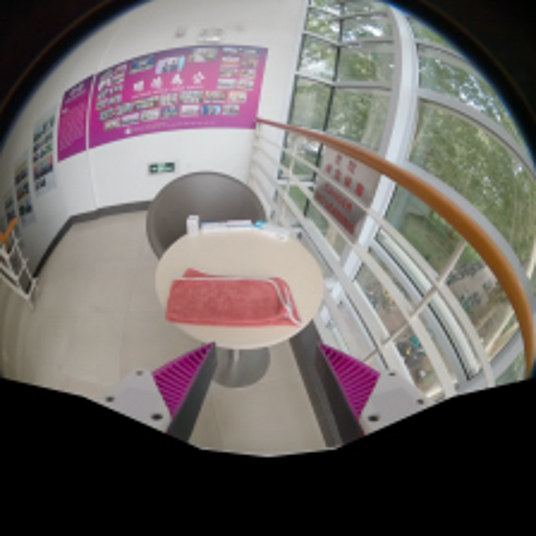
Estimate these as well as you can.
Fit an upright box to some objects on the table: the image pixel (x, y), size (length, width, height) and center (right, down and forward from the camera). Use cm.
1. red towel: [197, 297]; [37.2, 18.8, 5.0]; [-10.3, 8.7, 59.7] cm

